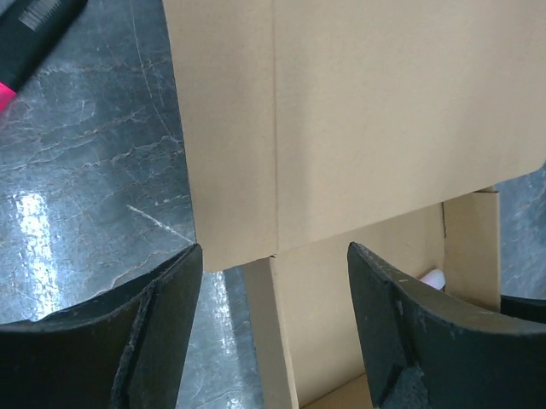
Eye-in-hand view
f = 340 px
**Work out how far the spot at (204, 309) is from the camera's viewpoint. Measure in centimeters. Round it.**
approx. 27 cm

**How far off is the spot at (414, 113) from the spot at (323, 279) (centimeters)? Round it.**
approx. 17 cm

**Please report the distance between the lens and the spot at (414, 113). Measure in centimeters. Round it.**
approx. 24 cm

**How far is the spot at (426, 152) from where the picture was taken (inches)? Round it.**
approx. 10 in

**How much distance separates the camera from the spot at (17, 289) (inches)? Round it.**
approx. 8 in

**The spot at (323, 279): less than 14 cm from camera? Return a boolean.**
false

